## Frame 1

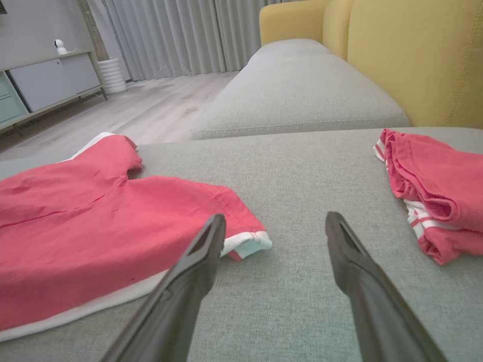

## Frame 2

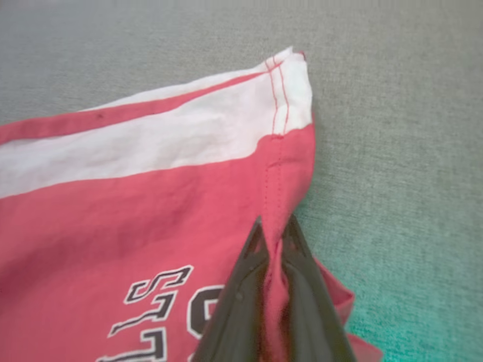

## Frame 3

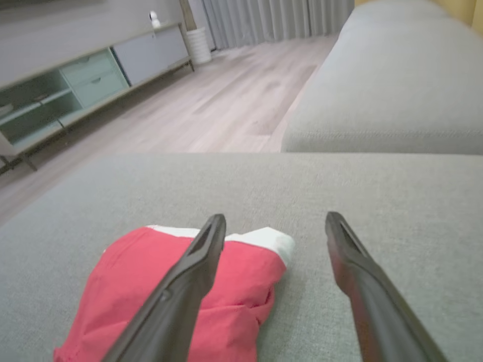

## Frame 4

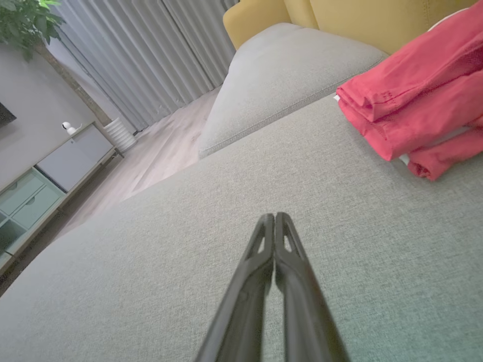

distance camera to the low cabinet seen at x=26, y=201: 201.6 cm
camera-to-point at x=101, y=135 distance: 300.5 cm
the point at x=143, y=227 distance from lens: 35.9 cm
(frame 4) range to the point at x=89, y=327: 26.1 cm
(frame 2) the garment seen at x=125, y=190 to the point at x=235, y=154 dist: 5.2 cm
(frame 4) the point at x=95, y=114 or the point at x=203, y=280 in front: the point at x=203, y=280
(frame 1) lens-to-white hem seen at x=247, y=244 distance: 19.6 cm
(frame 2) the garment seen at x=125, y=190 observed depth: 11.8 cm
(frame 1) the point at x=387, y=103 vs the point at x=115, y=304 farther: the point at x=387, y=103
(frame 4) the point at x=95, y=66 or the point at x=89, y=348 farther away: the point at x=95, y=66
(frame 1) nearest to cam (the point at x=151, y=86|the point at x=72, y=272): the point at x=72, y=272
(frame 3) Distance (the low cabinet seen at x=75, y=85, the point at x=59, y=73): 11.3 cm
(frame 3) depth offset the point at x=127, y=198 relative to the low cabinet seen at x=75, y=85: -153.7 cm
